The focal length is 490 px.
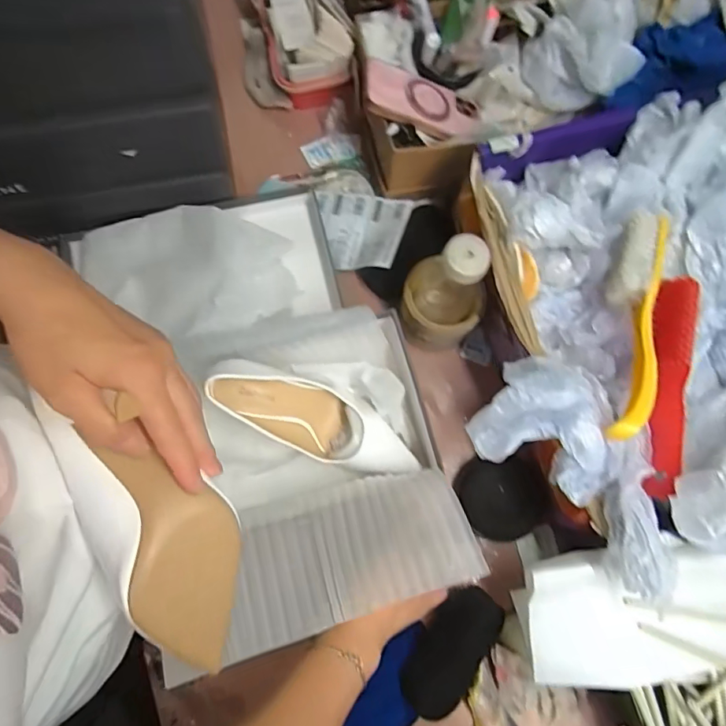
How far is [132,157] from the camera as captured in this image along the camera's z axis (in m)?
0.495

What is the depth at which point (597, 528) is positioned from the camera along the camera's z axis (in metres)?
0.420

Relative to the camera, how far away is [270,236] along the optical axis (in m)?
0.480

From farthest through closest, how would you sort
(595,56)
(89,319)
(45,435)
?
(595,56)
(45,435)
(89,319)

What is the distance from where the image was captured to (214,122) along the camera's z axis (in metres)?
0.470

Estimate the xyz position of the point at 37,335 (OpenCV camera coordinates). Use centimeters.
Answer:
(-17.4, -1.5, 26.5)

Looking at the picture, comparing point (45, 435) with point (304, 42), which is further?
point (304, 42)

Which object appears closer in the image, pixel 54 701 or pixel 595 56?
pixel 54 701

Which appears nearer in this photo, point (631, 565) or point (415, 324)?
point (631, 565)

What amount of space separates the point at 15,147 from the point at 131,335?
0.320 metres

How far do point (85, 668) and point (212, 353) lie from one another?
27.8 cm

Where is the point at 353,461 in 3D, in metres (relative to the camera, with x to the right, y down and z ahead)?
(-0.010, 0.104, 0.523)

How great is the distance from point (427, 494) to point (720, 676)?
0.983ft

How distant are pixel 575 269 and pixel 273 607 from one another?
16.51 inches

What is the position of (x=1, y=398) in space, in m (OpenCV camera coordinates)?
(-0.211, 0.021, 0.289)

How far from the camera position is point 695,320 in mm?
418

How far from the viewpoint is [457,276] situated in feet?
1.410

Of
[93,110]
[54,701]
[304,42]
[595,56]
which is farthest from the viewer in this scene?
[304,42]

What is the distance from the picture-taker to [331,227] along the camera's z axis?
0.622 m

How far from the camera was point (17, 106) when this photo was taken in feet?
1.381

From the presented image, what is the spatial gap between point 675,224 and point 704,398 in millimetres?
167

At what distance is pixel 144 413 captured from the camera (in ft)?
0.883

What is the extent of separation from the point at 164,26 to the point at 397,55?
304mm
